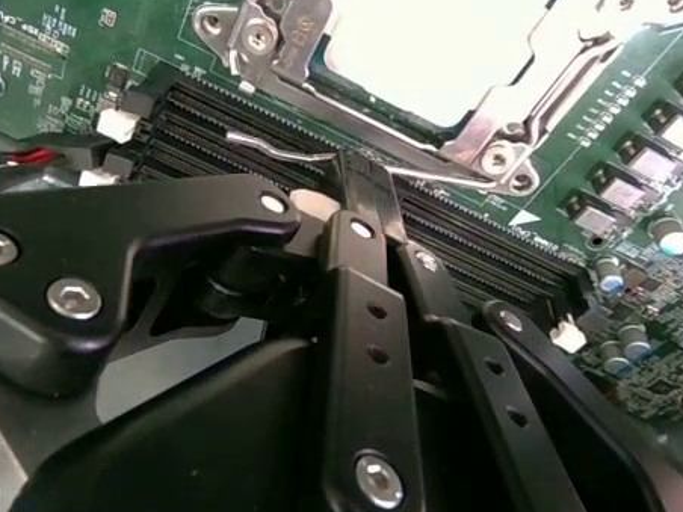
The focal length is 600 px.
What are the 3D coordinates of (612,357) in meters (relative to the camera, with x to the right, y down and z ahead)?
(0.089, 0.033, 0.203)

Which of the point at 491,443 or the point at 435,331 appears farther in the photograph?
the point at 435,331

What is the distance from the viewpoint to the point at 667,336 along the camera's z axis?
0.204 metres

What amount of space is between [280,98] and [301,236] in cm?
5.5

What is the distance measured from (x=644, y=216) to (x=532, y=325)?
0.073m

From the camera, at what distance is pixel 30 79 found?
6.38 inches

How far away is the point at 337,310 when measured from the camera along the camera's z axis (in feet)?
0.299

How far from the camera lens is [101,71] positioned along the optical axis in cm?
15.9

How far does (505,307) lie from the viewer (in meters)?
0.128

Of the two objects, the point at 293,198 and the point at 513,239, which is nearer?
the point at 293,198

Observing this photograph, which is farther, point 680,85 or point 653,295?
point 653,295

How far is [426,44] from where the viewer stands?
0.140 meters

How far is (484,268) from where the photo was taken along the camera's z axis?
188mm

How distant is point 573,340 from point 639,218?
1.58 inches

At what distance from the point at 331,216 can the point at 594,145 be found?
0.082 metres

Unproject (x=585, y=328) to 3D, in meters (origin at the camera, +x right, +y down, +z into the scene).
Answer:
(0.071, 0.021, 0.180)

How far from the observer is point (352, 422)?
2.82 inches
